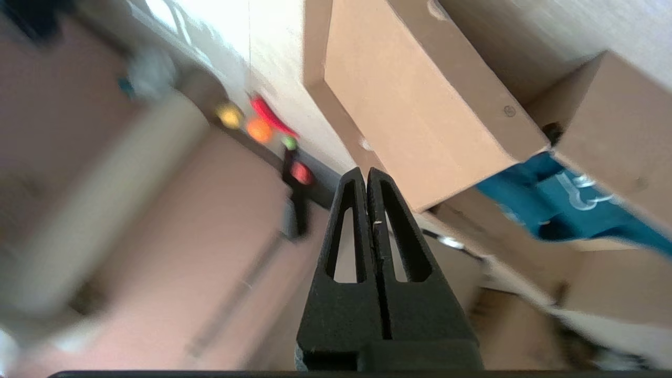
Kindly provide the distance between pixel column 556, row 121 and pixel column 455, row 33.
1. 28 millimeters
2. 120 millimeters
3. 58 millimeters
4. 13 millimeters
2
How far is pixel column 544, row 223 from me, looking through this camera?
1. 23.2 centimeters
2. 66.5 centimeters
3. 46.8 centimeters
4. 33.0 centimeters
3
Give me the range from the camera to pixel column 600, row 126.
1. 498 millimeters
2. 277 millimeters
2
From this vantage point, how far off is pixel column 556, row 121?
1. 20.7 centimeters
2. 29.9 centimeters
2
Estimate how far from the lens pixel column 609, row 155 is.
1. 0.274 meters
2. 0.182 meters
1
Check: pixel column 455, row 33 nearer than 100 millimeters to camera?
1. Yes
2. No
2
